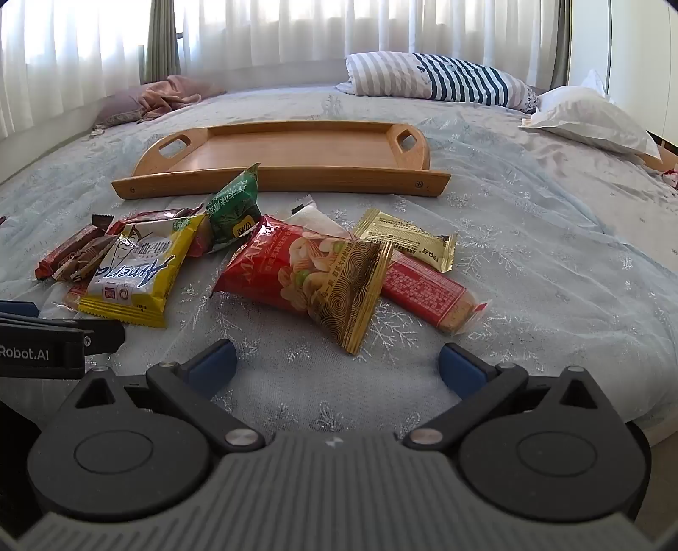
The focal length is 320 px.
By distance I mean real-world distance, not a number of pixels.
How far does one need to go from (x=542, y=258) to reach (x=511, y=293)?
6.2cm

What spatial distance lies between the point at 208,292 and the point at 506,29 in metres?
1.992

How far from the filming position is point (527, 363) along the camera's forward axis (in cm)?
13.3

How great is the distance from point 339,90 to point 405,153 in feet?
3.667

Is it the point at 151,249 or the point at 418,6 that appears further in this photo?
the point at 418,6

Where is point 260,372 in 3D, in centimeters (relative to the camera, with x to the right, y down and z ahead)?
(-3.5, 4.7, 14.0)

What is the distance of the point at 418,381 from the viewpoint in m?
0.136

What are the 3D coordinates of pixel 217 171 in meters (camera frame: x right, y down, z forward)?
(-0.119, -0.100, 0.292)

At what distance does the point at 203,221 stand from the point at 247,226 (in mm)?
32

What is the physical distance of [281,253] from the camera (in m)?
0.156

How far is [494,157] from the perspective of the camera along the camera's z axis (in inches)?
14.90

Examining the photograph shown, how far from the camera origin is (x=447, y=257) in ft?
0.651

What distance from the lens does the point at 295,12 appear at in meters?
1.280

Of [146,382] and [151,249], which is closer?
[146,382]

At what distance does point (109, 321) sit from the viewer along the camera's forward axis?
0.137 metres

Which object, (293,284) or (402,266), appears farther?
(402,266)

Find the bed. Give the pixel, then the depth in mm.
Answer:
[551,254], 213 mm

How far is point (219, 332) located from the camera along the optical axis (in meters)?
0.157
